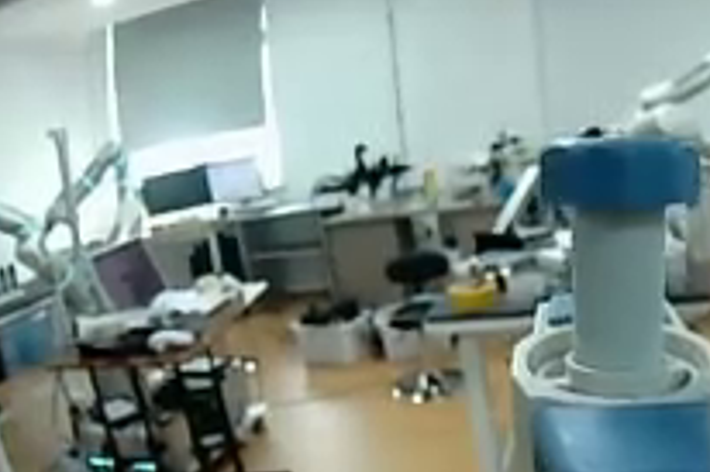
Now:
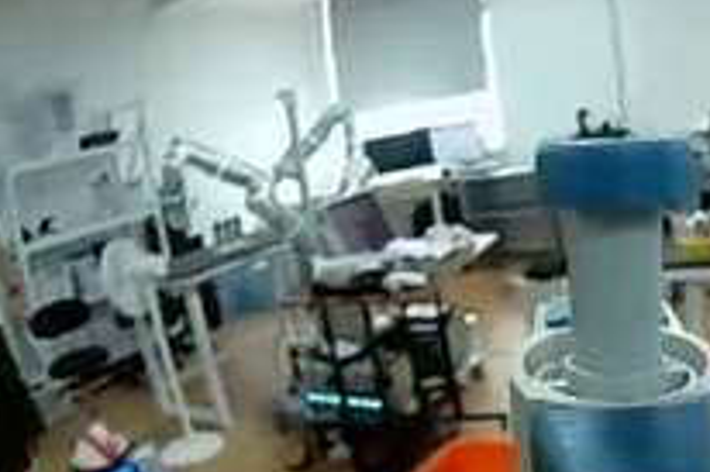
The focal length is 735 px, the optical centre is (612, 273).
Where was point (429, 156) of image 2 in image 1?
[206, 195]
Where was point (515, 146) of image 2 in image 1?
[292, 183]
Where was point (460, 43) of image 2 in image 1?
[237, 75]
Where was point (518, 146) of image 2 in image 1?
[295, 183]
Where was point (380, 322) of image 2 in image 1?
[155, 379]
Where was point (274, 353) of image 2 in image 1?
[53, 411]
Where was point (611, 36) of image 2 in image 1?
[391, 67]
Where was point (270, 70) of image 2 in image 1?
[47, 106]
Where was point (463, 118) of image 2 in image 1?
[242, 154]
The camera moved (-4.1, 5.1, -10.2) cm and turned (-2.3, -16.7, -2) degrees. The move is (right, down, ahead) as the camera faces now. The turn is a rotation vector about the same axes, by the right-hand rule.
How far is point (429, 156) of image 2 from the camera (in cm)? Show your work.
In image 1: (206, 195)
Lens distortion: too large to triangulate
Depth by eye: about 576.1 cm
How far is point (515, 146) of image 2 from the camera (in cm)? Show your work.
In image 1: (292, 183)
Lens distortion: too large to triangulate
Depth by eye: about 560.8 cm
